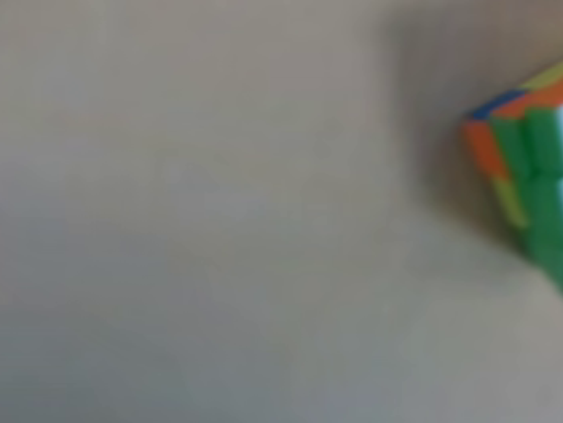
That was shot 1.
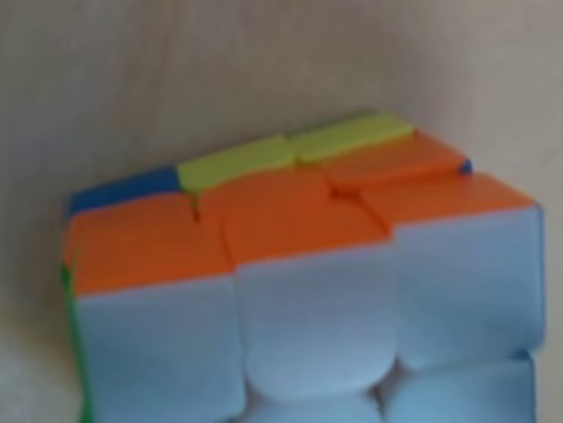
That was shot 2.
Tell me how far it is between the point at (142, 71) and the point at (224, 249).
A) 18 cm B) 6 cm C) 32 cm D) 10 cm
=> B
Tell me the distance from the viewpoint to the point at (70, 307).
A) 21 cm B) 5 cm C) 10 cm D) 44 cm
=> C
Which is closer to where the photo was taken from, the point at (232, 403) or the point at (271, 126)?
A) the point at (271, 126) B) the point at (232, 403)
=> B
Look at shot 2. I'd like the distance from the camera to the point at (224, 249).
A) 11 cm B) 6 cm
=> A
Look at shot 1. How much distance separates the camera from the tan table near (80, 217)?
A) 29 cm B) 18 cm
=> A
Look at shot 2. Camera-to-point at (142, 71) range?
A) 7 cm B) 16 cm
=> B
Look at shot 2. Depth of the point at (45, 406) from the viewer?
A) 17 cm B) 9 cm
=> A
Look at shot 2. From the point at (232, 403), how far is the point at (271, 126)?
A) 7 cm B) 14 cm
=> A
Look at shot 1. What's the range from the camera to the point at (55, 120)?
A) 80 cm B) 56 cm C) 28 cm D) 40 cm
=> C
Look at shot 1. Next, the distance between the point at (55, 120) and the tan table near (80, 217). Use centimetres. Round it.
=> 3 cm
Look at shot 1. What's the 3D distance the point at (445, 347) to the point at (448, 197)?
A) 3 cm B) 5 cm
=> B
